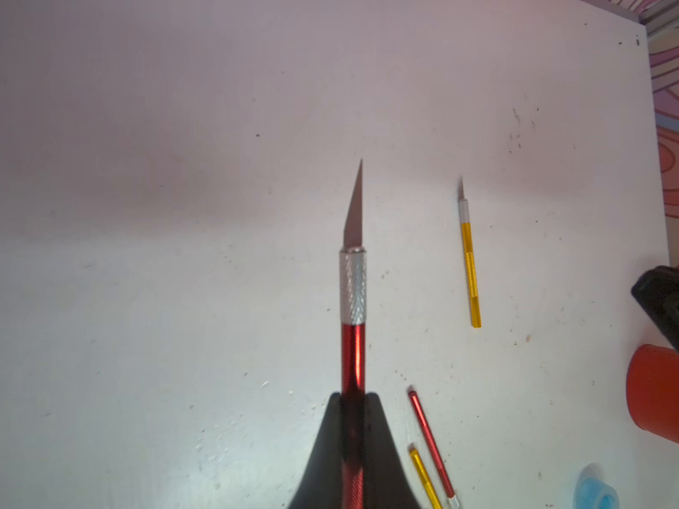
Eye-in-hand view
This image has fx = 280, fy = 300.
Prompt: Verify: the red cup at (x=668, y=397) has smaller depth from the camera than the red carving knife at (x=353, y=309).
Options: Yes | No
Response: No

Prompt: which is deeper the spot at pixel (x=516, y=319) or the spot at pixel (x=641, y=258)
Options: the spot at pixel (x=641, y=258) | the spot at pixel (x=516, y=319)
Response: the spot at pixel (x=641, y=258)

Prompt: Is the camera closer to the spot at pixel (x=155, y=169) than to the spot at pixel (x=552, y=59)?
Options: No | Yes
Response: Yes

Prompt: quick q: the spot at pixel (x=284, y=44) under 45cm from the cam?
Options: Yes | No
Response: Yes

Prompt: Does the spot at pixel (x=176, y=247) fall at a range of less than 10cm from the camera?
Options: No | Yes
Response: No

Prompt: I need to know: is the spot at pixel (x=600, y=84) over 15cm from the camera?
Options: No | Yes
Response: Yes

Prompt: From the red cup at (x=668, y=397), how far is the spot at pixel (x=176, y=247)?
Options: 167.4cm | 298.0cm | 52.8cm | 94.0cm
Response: 52.8cm

